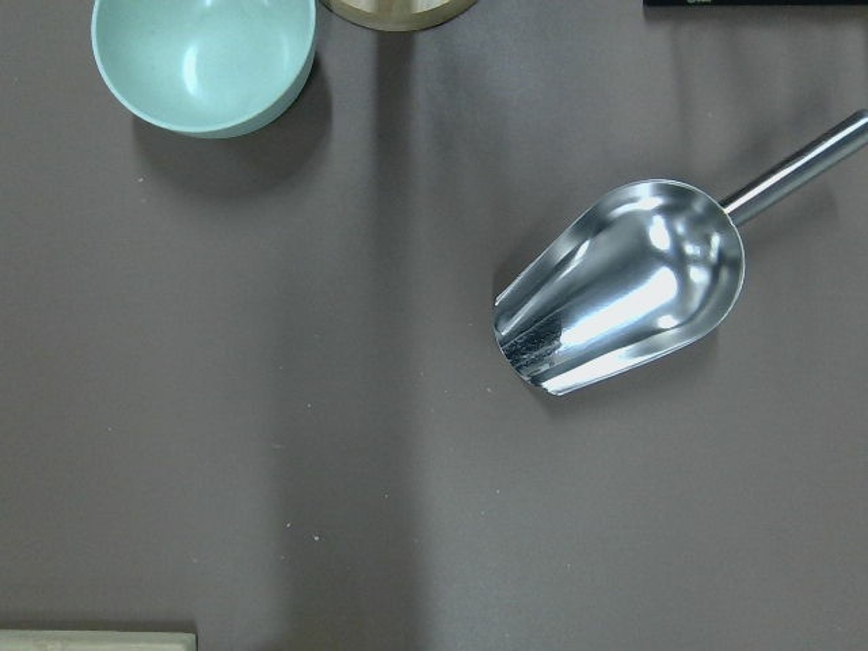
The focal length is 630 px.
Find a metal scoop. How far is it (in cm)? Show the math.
Pixel: (640, 278)
Edge pixels: (663, 181), (721, 320)
Span in pixels = √((721 - 663)² + (320 - 181)²) = 151 px
Physical span ≈ 8.7 cm
Distance = focal length × physical span / span in pixels = 630 × 8.7 / 151 = 36.3 cm
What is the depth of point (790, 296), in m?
0.39
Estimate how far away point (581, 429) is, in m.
0.39
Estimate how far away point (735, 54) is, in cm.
40.6
